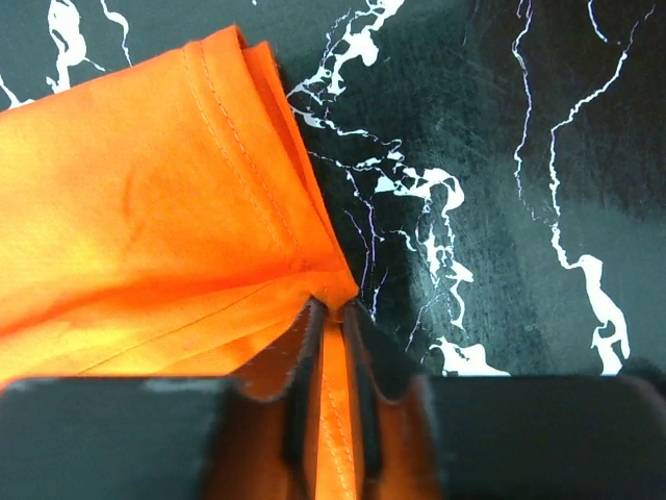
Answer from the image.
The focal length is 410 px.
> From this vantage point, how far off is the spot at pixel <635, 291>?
Around 150mm.
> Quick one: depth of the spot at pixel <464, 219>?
Around 146mm.
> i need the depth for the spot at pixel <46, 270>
Around 145mm.
